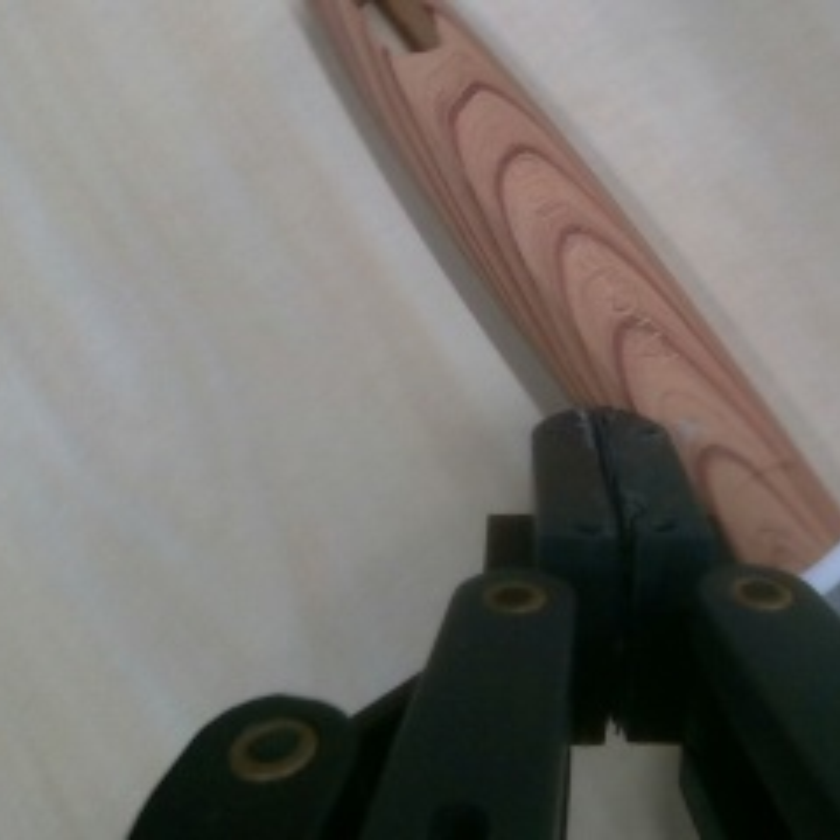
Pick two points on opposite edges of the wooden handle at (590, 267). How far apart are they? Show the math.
True size ≈ 2.2 cm
Edges: (519, 321), (634, 235)
Size in pixels = √((634 − 519)² + (321 − 235)²) = 144 px
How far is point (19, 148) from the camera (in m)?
0.132
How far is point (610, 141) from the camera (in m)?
0.125
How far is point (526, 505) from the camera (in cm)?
12.4
